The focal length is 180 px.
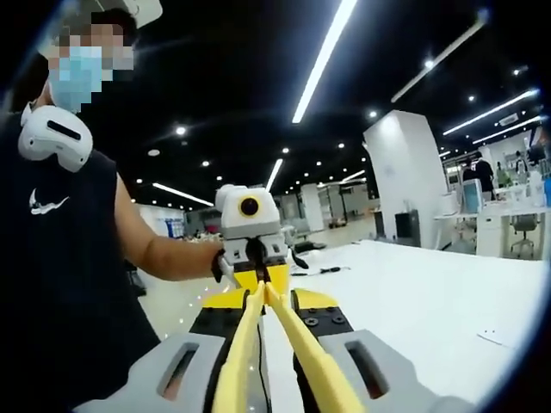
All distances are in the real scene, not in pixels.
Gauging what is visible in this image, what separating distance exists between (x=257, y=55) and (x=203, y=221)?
4890mm

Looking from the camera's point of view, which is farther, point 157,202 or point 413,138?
point 157,202

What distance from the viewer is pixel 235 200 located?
0.764 feet

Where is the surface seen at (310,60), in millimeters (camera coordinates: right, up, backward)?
(459, 1788, -1594)

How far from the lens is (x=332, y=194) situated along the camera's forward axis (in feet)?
17.345

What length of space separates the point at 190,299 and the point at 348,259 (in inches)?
110.43

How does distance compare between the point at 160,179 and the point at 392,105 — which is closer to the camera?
the point at 392,105

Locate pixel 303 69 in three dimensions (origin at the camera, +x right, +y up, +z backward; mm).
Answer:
(394, 1761, -1748)

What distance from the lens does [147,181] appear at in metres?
4.031

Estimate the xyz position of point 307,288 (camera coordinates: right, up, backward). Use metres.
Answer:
(0.204, -0.447, -0.957)

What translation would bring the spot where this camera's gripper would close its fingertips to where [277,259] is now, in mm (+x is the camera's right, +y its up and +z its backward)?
(-5, 2, -63)

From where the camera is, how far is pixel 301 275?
1187 mm

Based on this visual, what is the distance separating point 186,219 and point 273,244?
598.0 centimetres

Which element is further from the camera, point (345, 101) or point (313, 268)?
point (345, 101)

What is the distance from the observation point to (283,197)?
5.705 m

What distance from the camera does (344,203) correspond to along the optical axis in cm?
517.7

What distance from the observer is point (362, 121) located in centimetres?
296.5

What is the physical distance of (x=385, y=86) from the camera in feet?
6.264

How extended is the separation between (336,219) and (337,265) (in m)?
4.239

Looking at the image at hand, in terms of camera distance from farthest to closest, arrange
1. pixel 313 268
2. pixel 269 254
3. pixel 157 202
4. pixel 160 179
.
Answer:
pixel 157 202
pixel 160 179
pixel 313 268
pixel 269 254

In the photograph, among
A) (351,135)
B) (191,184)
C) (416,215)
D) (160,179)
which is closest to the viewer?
(416,215)

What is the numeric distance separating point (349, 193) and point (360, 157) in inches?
43.52

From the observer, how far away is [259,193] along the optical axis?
235 mm

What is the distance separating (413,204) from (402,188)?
0.344 meters

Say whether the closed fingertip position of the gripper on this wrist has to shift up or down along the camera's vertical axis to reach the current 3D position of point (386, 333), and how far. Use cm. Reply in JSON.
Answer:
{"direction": "down", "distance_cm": 34.4}

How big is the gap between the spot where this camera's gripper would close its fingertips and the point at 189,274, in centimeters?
28.7

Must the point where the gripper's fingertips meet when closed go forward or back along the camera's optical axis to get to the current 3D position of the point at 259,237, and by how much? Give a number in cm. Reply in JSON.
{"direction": "forward", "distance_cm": 10.9}
